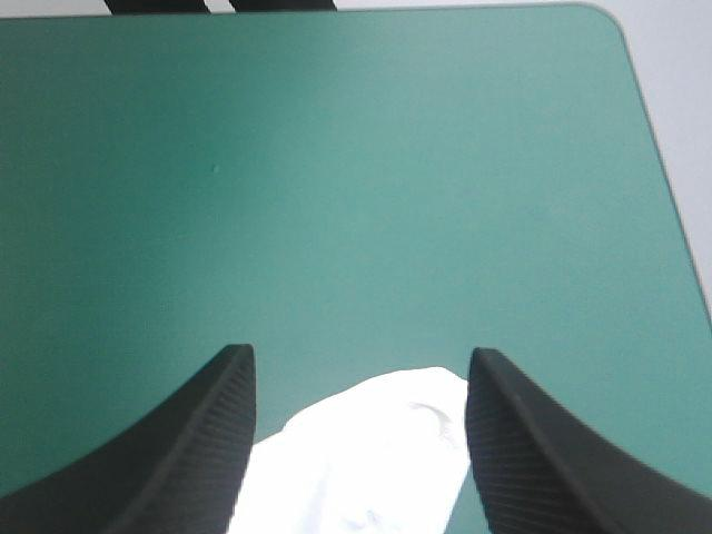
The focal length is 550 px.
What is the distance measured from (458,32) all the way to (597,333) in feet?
0.803

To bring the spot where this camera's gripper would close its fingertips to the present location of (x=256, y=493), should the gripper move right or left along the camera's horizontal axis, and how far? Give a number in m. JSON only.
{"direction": "left", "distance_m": 0.052}

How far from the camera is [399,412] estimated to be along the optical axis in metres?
0.310

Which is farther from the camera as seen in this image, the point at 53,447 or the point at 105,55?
the point at 105,55

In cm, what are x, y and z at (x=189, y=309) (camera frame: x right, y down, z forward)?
(-10.1, 4.2, 33.5)

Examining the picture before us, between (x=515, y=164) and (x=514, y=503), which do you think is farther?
(x=515, y=164)

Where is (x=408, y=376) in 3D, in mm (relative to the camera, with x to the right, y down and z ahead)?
(31, 79, 320)

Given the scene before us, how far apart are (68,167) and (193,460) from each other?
34.8 cm

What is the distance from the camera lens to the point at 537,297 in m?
0.342

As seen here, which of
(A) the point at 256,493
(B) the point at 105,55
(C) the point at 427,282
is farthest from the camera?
(B) the point at 105,55

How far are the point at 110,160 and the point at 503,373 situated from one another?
0.344 meters

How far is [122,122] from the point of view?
1.278 feet

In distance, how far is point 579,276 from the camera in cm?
34.8

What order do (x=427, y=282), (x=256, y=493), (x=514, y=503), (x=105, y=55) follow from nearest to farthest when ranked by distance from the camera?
(x=514, y=503) → (x=256, y=493) → (x=427, y=282) → (x=105, y=55)

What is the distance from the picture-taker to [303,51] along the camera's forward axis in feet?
1.368

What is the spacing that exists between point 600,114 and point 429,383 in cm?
23.2

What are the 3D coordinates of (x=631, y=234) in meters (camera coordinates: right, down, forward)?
(0.180, -0.004, 0.360)

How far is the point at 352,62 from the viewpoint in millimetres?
414

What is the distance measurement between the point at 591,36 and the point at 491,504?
1.361 feet

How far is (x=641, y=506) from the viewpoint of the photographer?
2.57 inches

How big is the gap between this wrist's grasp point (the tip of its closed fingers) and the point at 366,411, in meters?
0.199

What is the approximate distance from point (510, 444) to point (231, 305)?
26.3 cm

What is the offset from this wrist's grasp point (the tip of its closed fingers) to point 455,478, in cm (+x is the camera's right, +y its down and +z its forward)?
(5.2, 9.5, 17.4)

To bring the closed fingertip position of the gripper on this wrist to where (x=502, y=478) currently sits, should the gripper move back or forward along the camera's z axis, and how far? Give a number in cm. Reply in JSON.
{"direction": "back", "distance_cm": 2.5}

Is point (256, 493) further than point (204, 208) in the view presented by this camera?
No

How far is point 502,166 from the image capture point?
0.379 m

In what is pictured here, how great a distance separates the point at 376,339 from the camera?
0.329m
